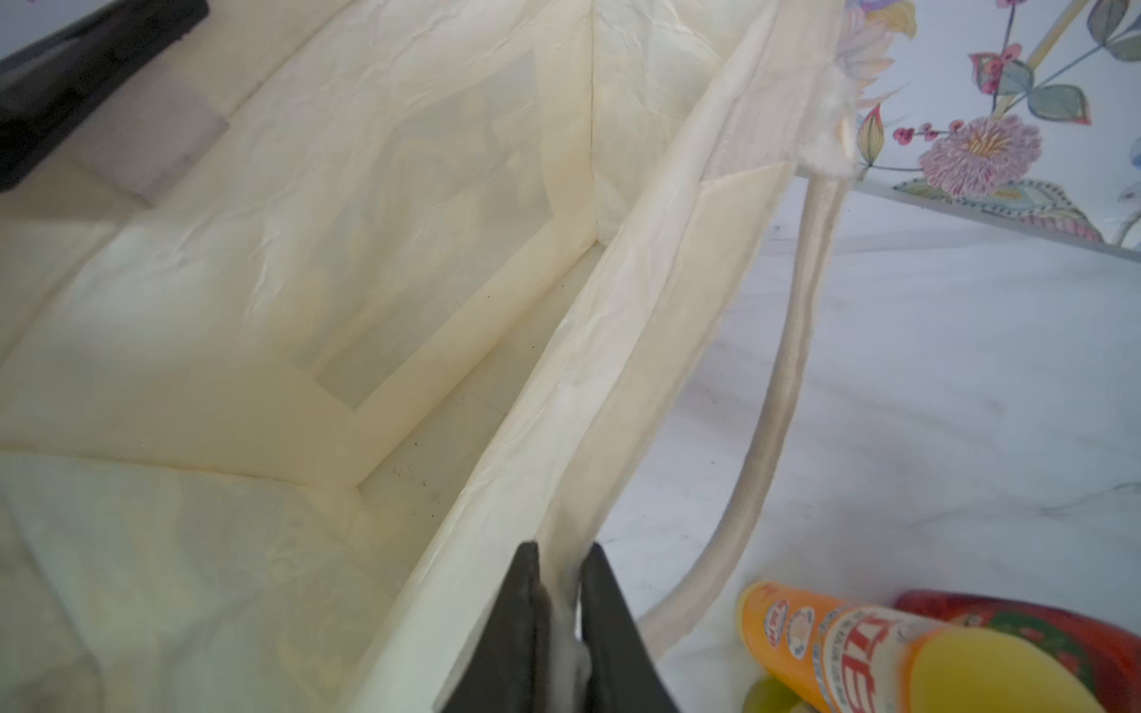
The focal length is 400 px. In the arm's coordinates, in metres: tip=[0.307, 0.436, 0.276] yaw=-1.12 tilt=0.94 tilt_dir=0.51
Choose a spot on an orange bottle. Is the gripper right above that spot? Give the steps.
Orange bottle: pixel (861, 659)
Spot straight below the gripper: (559, 569)
Error right in the picture ≈ 0.112 m
Error up in the picture ≈ -0.030 m
Picture right, in the arm's axes = (cos(yaw), sin(yaw)) = (cos(-1.12), sin(-1.12)) = (0.436, -0.900)
Picture up, in the arm's axes = (-sin(yaw), cos(yaw)) = (0.900, 0.436)
Move = error right * picture right + error up * picture up = 0.112 * (0.436, -0.900) + (-0.030) * (0.900, 0.436) = (0.022, -0.114) m
Target = tip + move = (0.307, 0.436) + (0.022, -0.114) = (0.329, 0.322) m
Distance to move = sqrt(0.022^2 + (-0.114)^2) = 0.116 m
Lined up (within 0.02 m)? 0.116 >= 0.02, so no
